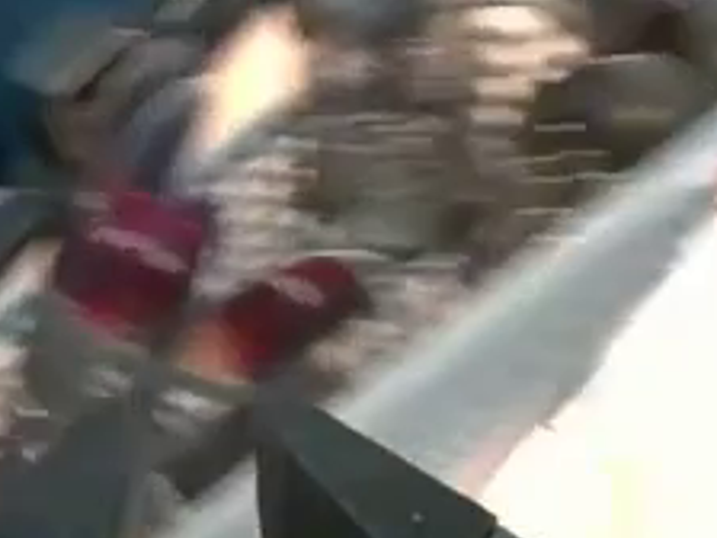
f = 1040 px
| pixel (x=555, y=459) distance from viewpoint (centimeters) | 36.9 |
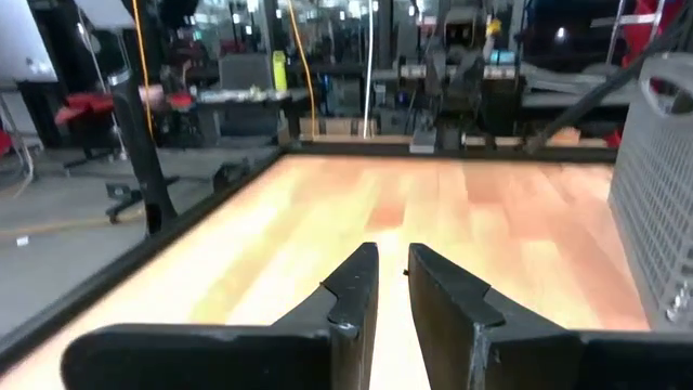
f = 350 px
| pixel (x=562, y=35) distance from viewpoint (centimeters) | 256.7 |
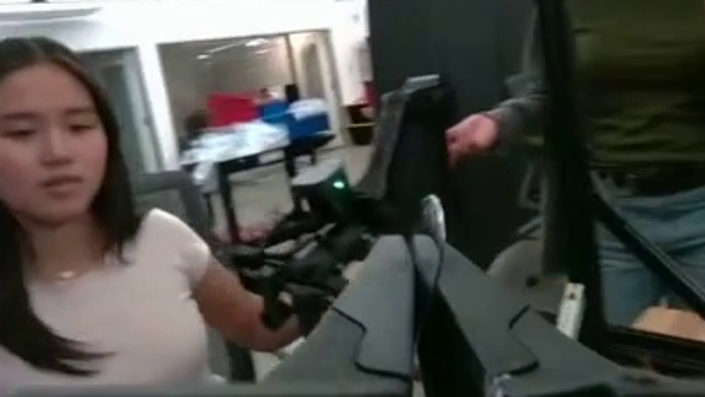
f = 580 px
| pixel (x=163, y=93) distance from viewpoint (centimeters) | 448.5 |
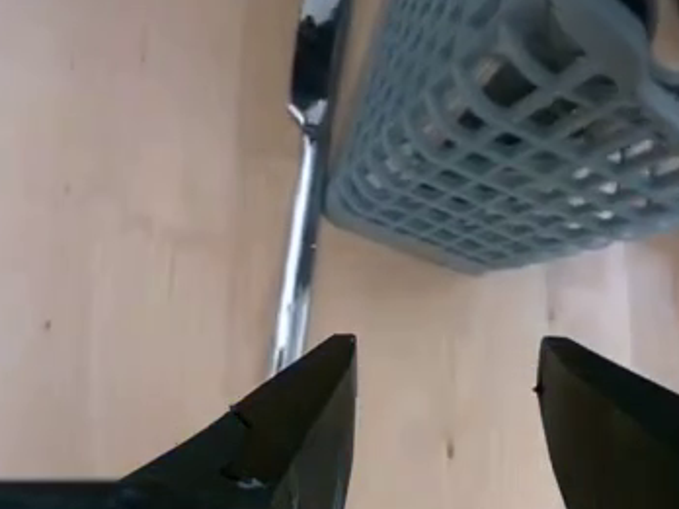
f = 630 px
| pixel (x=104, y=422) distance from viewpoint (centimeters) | 21.6 |
